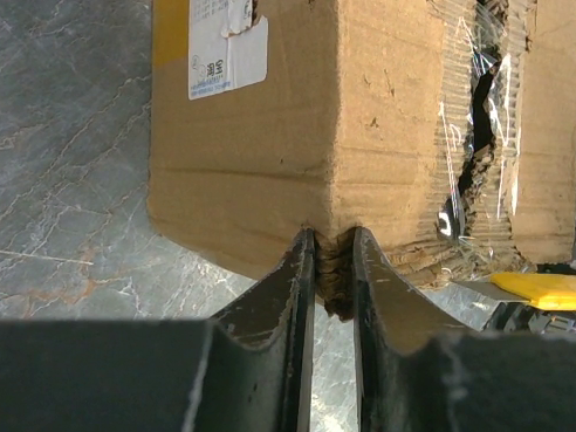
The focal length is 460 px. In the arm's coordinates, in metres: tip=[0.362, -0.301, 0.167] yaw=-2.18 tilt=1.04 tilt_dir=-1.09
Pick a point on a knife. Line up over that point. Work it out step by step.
Knife: at (556, 292)
Spot straight below the gripper: (173, 215)
Gap right in the picture ≈ 0.076 m
Gap up in the picture ≈ -0.022 m
Picture right, in the arm's axes = (cos(yaw), sin(yaw)) = (cos(-2.18), sin(-2.18)) = (-0.572, -0.820)
Picture up, in the arm's axes = (-sin(yaw), cos(yaw)) = (0.820, -0.572)
Move = gap right × picture right + gap up × picture up = 0.076 × (-0.572, -0.820) + (-0.022) × (0.820, -0.572) = (-0.062, -0.050) m
Goal = tip + move = (0.362, -0.301) + (-0.062, -0.050) = (0.300, -0.351) m
Distance to move = √((-0.062)² + (-0.050)²) = 0.080 m
Lined up before the move (within 0.02 m)? 0.080 ≥ 0.02, so no
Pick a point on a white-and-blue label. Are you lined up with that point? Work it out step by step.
White-and-blue label: at (226, 5)
Spot straight below the gripper: (173, 215)
Gap right in the picture ≈ -0.014 m, ignoring height (the point only appears right of the landing spot because of the viewpoint)
Gap up in the picture ≈ 0.090 m
Picture right, in the arm's axes = (cos(yaw), sin(yaw)) = (cos(-2.18), sin(-2.18)) = (-0.572, -0.820)
Picture up, in the arm's axes = (-sin(yaw), cos(yaw)) = (0.820, -0.572)
Move = gap right × picture right + gap up × picture up = -0.014 × (-0.572, -0.820) + 0.090 × (0.820, -0.572) = (0.082, -0.040) m
Goal = tip + move = (0.362, -0.301) + (0.082, -0.040) = (0.444, -0.341) m
Distance to move = √(0.082² + (-0.040)²) = 0.091 m
Lined up (within 0.02 m)? 0.091 ≥ 0.02, so no
